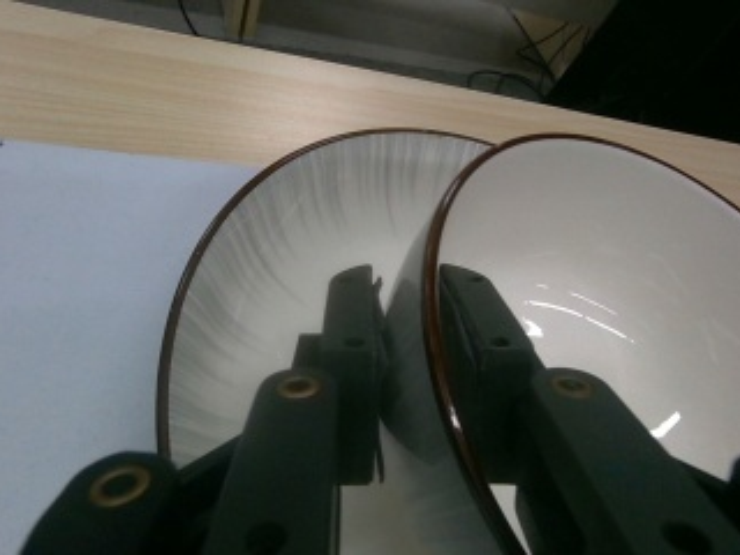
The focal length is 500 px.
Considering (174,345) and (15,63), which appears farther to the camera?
(15,63)

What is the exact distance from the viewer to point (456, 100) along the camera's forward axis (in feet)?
0.934

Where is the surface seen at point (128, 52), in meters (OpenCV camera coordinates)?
(-0.105, -0.097, 0.213)

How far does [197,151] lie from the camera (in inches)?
7.81

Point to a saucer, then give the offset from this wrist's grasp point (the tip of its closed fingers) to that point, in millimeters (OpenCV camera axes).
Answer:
(262, 267), offset (-36, -10, 21)

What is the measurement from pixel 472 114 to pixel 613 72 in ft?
3.644

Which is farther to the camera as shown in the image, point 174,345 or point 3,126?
point 3,126

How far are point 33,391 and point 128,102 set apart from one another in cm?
13.0

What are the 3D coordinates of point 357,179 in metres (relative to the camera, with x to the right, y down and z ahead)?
(-0.004, -0.031, 0.158)

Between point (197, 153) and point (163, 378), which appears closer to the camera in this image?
point (163, 378)

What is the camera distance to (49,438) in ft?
0.362

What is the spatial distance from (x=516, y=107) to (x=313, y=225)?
20.9 cm

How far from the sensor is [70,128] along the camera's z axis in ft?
0.599

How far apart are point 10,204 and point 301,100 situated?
13.8cm

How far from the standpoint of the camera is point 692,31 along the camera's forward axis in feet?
3.538

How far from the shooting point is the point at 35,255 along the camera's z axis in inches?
5.14

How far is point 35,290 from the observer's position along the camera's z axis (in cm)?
12.6

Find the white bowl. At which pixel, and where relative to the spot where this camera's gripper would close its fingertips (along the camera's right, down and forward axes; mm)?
(632,313), offset (65, 2, 25)

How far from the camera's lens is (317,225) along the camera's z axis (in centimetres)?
15.0
